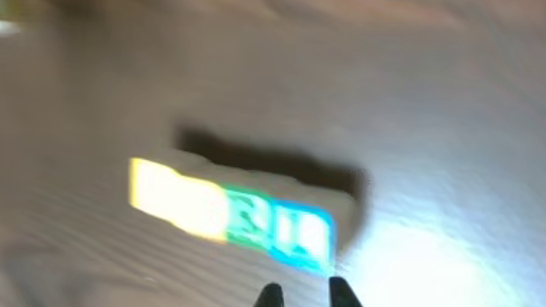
### Which one is less deep in the scene, point (431, 267) or point (84, 205)?
Point (431, 267).

### Tell me how far it is between point (431, 267) and point (149, 38).
8.1 inches.

### Note to self: check how much farther point (234, 120) is from the camera than point (359, 117).
1.5 inches.

### Of point (149, 38) and point (22, 38), which one is farther from the camera?
Point (22, 38).

### Tell me how far into the scene point (59, 30) sits, measured from the camera.
12.9 inches.

